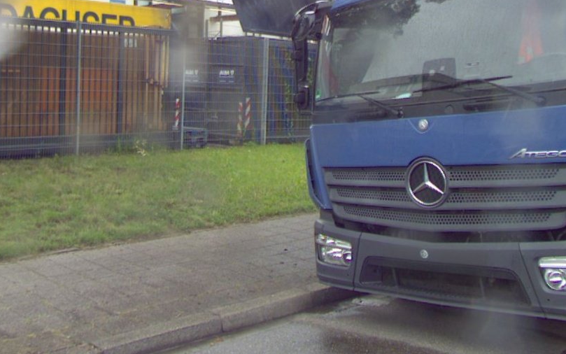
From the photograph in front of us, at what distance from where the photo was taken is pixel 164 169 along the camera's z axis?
11307mm

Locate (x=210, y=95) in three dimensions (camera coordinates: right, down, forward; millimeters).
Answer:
(-1829, -1937, 17178)

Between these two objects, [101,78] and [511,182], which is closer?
[511,182]

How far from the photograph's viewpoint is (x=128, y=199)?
29.0ft

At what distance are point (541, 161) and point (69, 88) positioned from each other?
1016 centimetres

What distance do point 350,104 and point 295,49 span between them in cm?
102

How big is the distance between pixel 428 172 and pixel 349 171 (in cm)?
68

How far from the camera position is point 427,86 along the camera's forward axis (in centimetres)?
470

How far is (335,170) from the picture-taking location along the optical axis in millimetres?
5210

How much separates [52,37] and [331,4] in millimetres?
8692

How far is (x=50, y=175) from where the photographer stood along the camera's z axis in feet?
33.0

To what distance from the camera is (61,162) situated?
37.2ft

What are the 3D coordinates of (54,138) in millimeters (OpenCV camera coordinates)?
(-4147, -648, 12163)

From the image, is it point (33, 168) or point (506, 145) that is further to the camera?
point (33, 168)

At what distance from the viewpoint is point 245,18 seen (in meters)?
16.4

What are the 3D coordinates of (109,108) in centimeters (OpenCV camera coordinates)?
(-349, -129, 1359)

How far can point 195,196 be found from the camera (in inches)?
367

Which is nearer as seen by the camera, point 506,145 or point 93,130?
point 506,145

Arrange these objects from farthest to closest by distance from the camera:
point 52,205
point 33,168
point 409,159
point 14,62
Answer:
1. point 14,62
2. point 33,168
3. point 52,205
4. point 409,159

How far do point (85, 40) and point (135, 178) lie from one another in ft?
13.3

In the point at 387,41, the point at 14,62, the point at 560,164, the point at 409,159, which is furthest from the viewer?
the point at 14,62

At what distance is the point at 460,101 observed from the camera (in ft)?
14.9

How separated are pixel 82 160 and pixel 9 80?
6.82 ft
